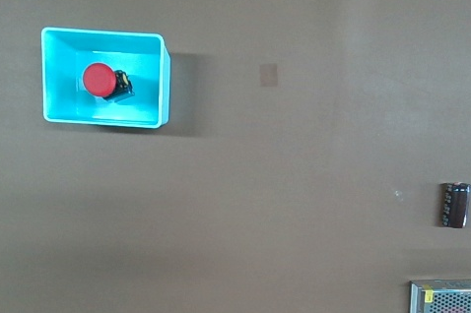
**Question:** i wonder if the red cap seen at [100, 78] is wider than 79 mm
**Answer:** no

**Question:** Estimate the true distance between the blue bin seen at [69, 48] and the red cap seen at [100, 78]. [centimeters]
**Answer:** 9.8 cm

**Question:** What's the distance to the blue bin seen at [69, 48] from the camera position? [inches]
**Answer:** 19.6 in

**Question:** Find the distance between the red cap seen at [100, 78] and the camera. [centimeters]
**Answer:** 44.6 cm

